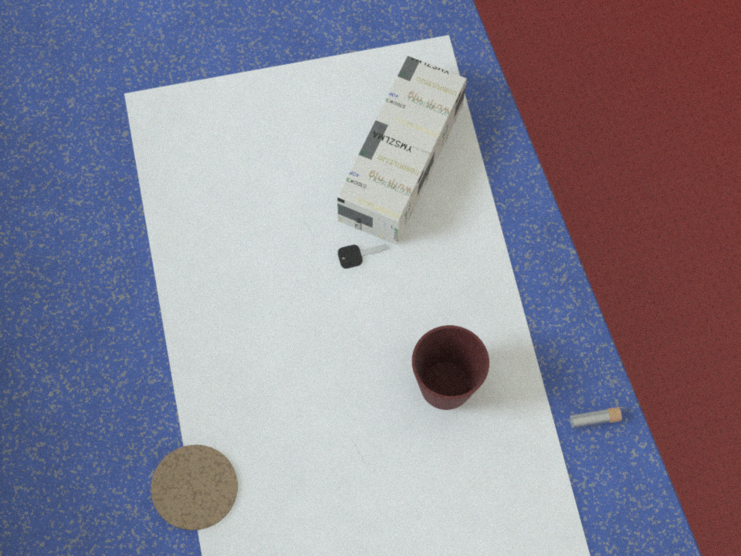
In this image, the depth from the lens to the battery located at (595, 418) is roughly 4.5 ft.
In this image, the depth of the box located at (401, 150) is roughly 4.7 ft.
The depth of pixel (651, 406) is 7.0 ft.
